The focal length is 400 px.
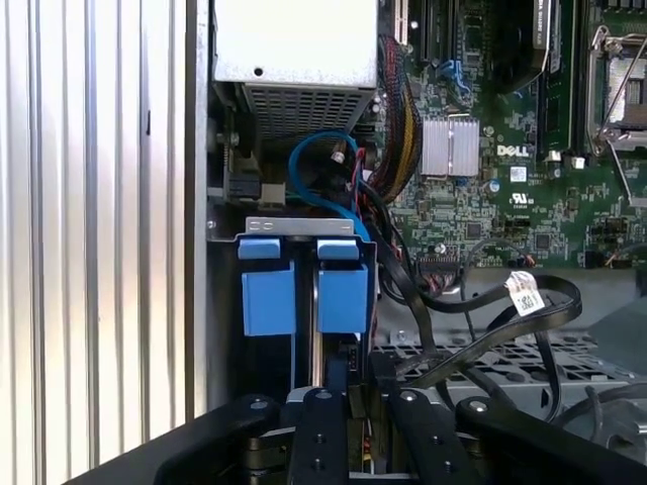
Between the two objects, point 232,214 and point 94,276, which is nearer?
point 232,214

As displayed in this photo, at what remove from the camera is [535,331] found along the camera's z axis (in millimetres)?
166

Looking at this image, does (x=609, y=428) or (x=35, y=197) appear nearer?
(x=609, y=428)

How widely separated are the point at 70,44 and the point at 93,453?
0.32 meters

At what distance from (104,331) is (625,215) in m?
0.43

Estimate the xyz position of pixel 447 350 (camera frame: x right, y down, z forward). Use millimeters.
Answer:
(94, 79, 305)

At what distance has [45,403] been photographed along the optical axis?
1.002ft

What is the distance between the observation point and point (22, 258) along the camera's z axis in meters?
0.30

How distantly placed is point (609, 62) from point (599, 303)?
195 millimetres

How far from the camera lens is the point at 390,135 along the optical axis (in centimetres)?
22.5

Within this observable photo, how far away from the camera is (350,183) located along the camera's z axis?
0.718ft

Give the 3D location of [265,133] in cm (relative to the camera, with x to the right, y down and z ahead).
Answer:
(-3.3, -6.3, 22.3)

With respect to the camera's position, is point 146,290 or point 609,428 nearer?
point 609,428

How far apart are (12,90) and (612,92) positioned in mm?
460

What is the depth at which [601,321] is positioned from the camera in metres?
0.28

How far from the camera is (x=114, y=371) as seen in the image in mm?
311

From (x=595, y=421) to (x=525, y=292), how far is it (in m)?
0.08

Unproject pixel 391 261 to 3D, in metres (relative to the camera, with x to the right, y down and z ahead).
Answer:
(0.034, 0.007, 0.204)

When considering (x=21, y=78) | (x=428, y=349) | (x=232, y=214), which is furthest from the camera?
(x=21, y=78)

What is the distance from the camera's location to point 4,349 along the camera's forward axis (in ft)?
0.98

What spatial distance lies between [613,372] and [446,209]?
0.501 feet

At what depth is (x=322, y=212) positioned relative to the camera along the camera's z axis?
22.0 cm

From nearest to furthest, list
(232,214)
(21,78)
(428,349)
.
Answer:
(232,214) → (428,349) → (21,78)
